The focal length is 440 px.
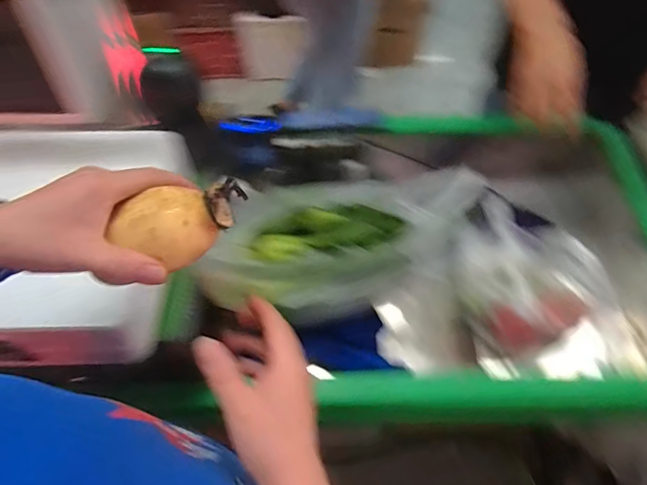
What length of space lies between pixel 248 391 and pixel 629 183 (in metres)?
0.72

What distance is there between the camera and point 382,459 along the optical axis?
48.79 inches

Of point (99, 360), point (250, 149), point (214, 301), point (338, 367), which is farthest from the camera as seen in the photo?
point (250, 149)

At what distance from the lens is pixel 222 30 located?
76.37 inches

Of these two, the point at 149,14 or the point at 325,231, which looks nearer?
the point at 325,231

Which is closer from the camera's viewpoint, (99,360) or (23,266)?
(23,266)

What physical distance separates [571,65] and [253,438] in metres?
0.65

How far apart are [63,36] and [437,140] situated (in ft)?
2.04

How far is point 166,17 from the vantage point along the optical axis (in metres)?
1.85

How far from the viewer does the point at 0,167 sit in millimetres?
566

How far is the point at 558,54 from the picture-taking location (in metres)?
0.62

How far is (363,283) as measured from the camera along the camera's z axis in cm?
56.5

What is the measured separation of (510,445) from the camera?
3.986 ft

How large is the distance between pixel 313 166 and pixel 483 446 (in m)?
0.97

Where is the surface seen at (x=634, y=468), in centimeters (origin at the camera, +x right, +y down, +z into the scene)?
(55.0, 39.9, 75.8)

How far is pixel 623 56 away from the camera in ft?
2.71

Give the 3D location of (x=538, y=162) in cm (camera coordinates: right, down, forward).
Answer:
(50.7, -18.9, 101.4)

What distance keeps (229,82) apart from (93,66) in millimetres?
1794

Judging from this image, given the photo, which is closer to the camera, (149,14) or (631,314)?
(631,314)

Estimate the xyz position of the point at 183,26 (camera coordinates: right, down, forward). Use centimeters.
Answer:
(-60.8, -93.9, 192.6)

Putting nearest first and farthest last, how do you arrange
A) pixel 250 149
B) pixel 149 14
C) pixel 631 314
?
pixel 250 149, pixel 631 314, pixel 149 14

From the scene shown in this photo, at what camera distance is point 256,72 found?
85.67 inches

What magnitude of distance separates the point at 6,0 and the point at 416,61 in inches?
78.91
